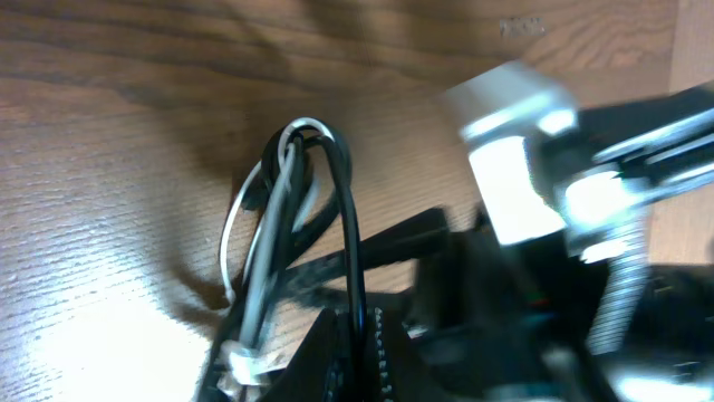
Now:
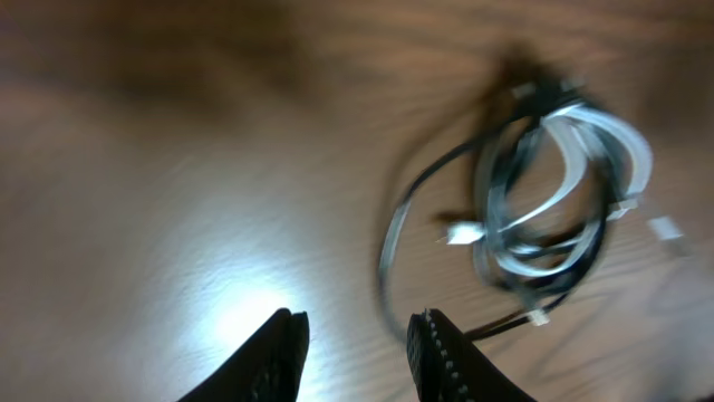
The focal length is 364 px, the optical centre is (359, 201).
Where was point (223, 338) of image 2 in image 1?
[51, 356]
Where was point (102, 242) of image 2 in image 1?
out of view
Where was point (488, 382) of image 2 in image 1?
on the gripper
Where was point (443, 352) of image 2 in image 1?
on the gripper
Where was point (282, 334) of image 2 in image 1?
on the gripper
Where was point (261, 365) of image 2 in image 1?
on the gripper
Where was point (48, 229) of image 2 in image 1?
out of view
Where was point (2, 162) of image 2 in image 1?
out of view
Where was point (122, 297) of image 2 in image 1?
out of view
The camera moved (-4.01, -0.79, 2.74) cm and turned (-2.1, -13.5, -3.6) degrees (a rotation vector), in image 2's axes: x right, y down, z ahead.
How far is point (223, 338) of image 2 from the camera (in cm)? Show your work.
In image 1: (51, 356)
Lens distortion: small
Corrected for the turn = (51, 356) rotated by (2.1, 13.5, 3.6) degrees = (171, 305)
Parallax in x = 171 - 223 = -52 px
Pixels from centre = 171 - 359 = -188 px
Depth = (focal length * move right - pixels from centre * move ahead) / parallax = (364 * (-4.01) - (-188) * 2.74) / (-52) = (-1459.64 - (-515.12)) / (-52) = -944.52 / (-52) = 18.2 cm
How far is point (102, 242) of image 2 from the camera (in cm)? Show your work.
In image 1: out of view, so can't triangulate
Estimated depth: about 14.5 cm
